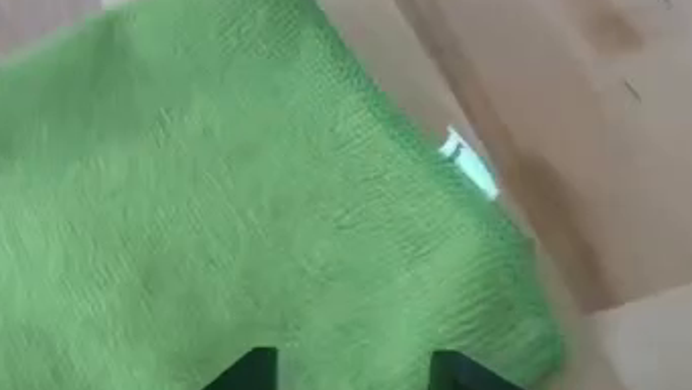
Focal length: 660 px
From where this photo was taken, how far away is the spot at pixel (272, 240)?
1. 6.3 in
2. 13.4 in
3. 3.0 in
1. 6.3 in

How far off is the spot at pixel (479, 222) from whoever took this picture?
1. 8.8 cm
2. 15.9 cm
2. 15.9 cm

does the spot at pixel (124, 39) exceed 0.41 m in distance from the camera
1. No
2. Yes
1. No

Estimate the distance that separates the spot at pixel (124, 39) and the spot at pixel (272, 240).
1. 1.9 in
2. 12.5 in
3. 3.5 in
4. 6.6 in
3. 3.5 in

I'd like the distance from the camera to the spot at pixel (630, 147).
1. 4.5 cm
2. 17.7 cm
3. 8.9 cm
2. 17.7 cm

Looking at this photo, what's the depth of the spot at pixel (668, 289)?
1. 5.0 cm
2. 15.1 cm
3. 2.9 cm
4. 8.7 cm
2. 15.1 cm

